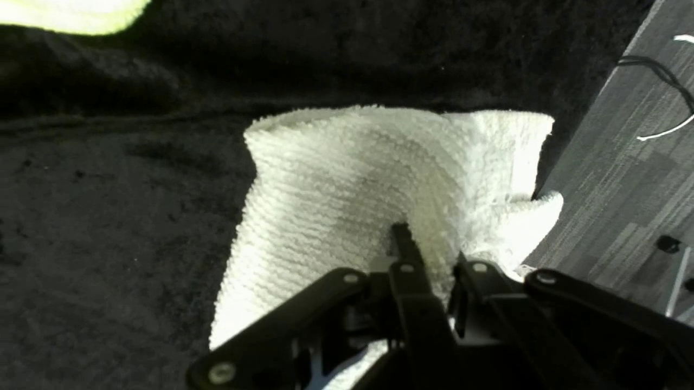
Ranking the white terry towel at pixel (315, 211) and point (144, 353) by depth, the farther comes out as point (144, 353).
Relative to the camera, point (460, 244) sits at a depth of 5.8 inches.
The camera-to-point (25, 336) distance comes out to 8.0 inches.
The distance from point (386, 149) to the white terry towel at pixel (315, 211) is 1.6 inches.
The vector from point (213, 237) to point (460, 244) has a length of 4.7 inches.
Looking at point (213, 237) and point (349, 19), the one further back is point (213, 237).
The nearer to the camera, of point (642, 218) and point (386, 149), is point (386, 149).
